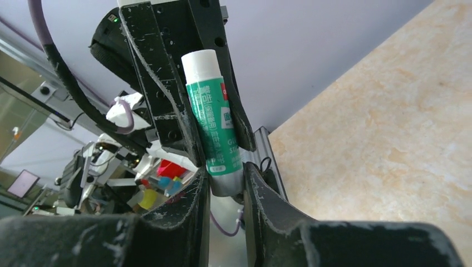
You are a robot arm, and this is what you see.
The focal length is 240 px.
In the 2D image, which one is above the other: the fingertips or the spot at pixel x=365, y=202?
In the 2D image, the fingertips are above the spot at pixel x=365, y=202.
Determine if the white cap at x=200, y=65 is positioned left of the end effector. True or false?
true
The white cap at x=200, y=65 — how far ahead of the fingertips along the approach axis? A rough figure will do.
Approx. 16 mm.
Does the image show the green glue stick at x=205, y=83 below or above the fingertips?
In the image, the green glue stick at x=205, y=83 is above the fingertips.
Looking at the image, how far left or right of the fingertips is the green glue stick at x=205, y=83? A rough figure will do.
It comes to 10 mm left.
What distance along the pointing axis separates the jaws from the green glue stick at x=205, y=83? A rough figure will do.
Roughly 11 mm.
